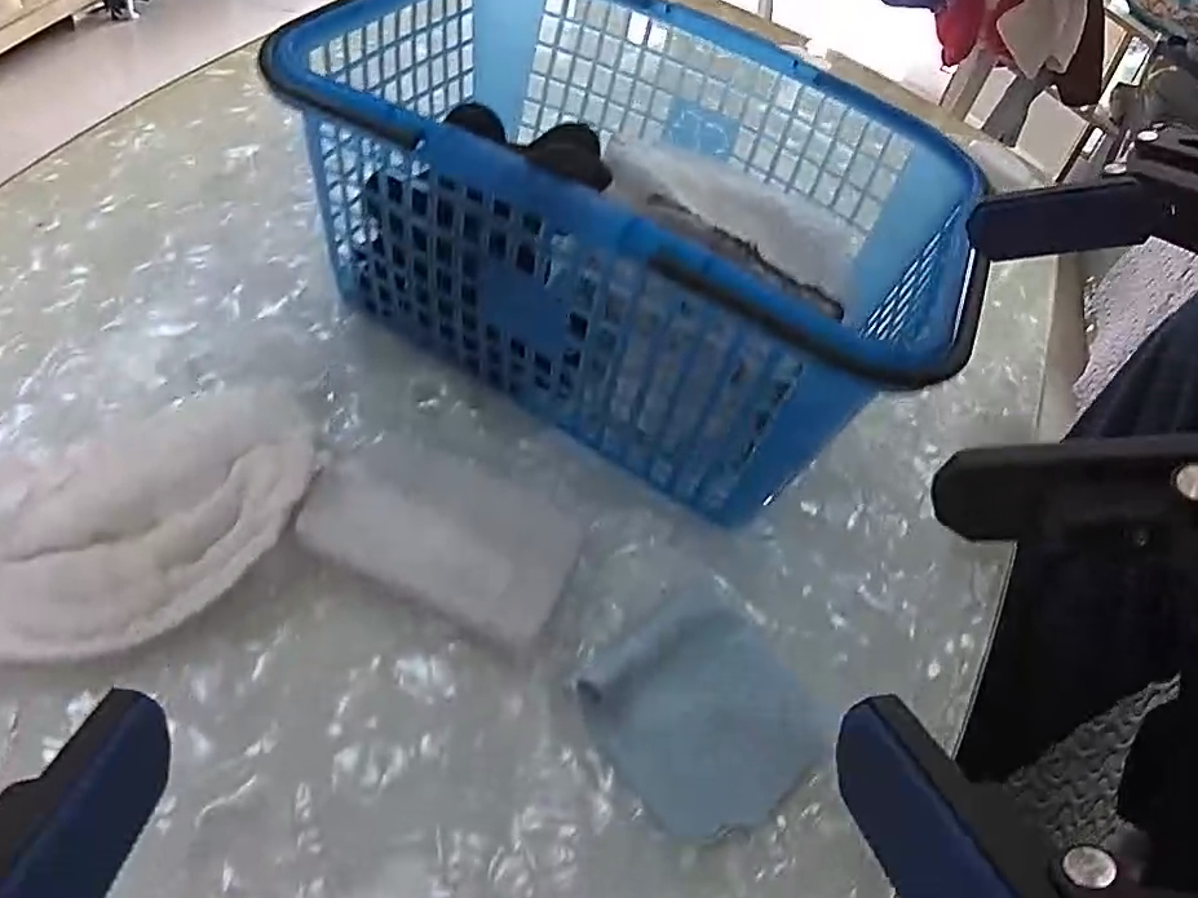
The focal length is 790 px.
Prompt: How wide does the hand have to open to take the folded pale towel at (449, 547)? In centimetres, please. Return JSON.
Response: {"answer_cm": 5.4}

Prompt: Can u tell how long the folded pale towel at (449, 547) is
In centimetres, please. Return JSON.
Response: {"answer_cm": 9.5}

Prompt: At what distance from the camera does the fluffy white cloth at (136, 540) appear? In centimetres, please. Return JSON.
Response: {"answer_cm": 25.5}

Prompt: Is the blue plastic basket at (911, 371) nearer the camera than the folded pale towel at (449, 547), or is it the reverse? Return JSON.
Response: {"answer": "blue plastic basket"}

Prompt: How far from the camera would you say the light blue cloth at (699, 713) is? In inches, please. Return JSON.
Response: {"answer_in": 9.5}

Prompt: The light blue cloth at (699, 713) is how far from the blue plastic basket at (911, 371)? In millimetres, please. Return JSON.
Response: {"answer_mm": 127}

